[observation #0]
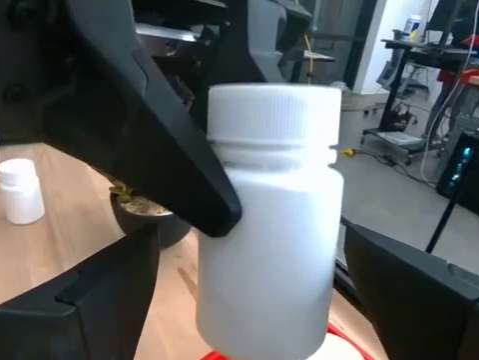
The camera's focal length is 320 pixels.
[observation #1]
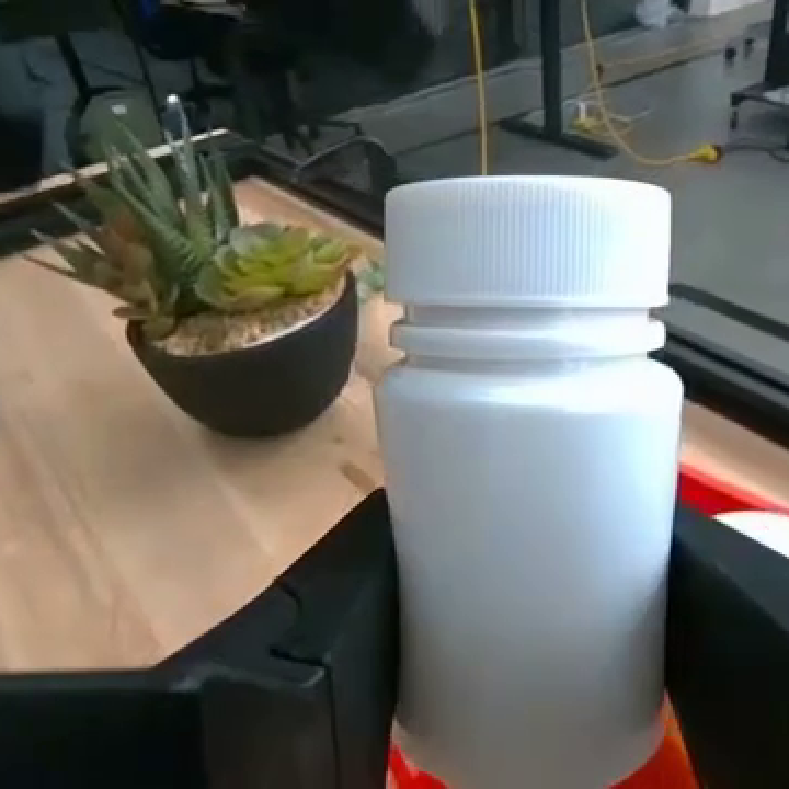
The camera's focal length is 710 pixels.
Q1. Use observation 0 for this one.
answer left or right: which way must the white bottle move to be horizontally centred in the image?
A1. right

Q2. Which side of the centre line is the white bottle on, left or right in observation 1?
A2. right

